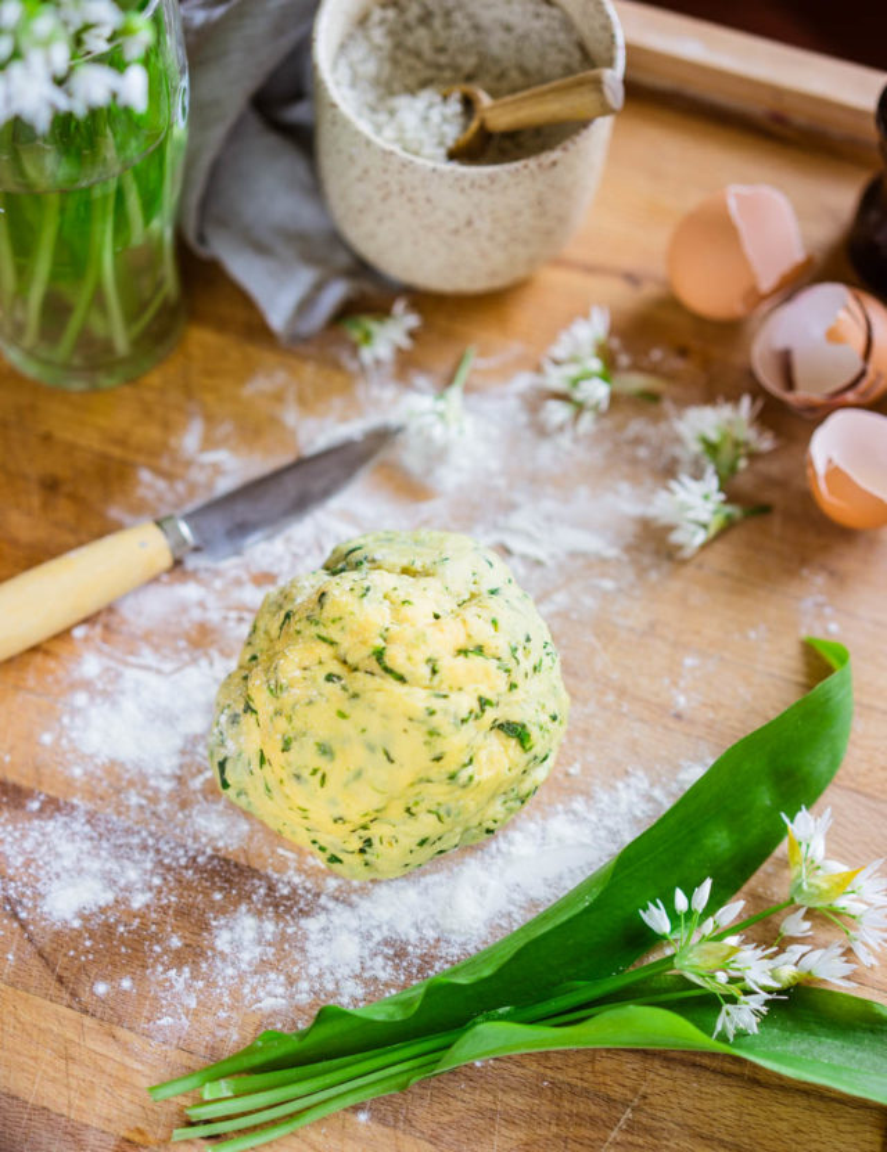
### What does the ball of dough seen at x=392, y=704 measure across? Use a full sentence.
From the image, the width of the ball of dough seen at x=392, y=704 is estimated at 0.100 meters.

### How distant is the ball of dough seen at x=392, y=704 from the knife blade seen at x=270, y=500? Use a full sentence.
The real-world distance between the knife blade seen at x=270, y=500 and the ball of dough seen at x=392, y=704 is approximately 0.117 meters.

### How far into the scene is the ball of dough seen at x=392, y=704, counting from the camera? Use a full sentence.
The ball of dough seen at x=392, y=704 is at a depth of 0.487 meters.

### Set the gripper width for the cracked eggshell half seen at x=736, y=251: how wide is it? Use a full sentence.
The physical width of the cracked eggshell half seen at x=736, y=251 comes out to 0.040 meters.

